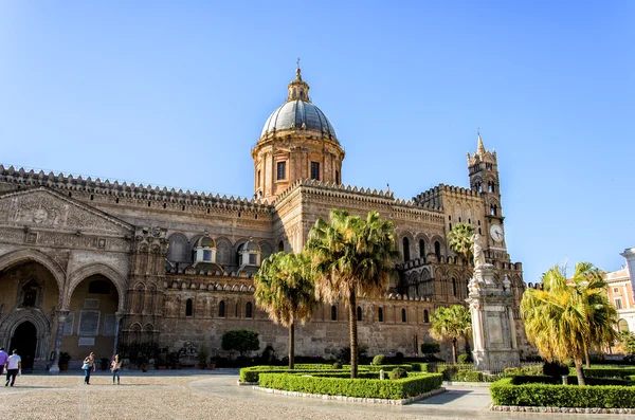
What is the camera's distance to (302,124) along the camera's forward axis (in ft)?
198

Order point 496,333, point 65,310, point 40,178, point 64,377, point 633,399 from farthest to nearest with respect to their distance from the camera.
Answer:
point 40,178
point 65,310
point 64,377
point 496,333
point 633,399

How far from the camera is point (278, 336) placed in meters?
41.7

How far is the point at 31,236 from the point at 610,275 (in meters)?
64.2

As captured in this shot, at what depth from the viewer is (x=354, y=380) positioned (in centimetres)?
1856

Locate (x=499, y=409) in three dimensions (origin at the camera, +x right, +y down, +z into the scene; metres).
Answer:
(5.36, 5.90, 15.71)

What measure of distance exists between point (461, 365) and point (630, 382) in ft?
32.5

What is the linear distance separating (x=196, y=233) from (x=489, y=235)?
32.3 m

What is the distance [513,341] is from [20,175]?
40.5 metres

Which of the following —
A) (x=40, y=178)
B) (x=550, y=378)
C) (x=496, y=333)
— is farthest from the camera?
(x=40, y=178)

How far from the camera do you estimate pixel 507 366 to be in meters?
24.8

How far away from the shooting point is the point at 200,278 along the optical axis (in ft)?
145

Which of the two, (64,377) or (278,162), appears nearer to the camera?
(64,377)

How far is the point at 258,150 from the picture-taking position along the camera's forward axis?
62.4 meters

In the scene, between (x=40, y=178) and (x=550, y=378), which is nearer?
(x=550, y=378)

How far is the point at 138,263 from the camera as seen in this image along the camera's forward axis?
1480 inches

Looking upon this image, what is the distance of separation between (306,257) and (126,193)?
27343 mm

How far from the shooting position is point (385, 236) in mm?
23969

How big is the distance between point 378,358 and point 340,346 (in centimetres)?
674

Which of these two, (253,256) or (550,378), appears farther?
(253,256)

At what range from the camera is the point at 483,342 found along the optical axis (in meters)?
25.0

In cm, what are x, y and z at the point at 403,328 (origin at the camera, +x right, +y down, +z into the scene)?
(753, 1035, 4647)

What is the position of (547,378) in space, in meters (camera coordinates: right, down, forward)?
(8.45, 6.17, 19.53)
